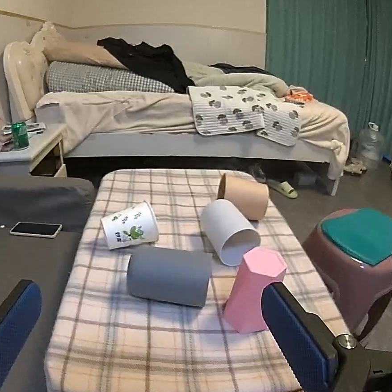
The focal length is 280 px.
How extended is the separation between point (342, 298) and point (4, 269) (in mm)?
858

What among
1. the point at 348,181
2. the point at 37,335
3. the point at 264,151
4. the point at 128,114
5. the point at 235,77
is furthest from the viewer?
the point at 348,181

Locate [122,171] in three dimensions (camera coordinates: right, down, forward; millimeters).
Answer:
(-191, -66, 707)

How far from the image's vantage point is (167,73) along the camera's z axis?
1.564 metres

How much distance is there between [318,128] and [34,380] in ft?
5.853

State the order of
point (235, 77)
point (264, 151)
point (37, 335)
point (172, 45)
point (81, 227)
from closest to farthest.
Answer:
point (37, 335)
point (81, 227)
point (264, 151)
point (235, 77)
point (172, 45)

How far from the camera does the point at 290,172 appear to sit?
2.016 metres

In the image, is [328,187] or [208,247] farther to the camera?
[328,187]

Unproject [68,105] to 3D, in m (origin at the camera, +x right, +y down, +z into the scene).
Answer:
(-0.682, -0.506, 1.333)

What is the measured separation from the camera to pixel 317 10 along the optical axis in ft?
8.364

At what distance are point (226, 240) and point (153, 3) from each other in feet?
9.352

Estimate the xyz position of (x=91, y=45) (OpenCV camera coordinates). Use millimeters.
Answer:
(-657, -1024, 1550)

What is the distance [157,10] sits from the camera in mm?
2363

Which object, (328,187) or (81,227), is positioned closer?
(81,227)

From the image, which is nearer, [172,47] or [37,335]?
[37,335]

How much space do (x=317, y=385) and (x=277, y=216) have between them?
52.4 cm

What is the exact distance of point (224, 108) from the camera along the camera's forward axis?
4.841 feet

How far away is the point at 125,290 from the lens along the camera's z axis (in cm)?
35.6

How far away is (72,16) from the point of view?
220.7cm

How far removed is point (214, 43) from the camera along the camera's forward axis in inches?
102.78

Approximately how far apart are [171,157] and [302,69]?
2371 mm

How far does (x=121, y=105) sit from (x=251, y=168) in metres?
0.936

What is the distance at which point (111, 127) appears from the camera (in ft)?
4.651
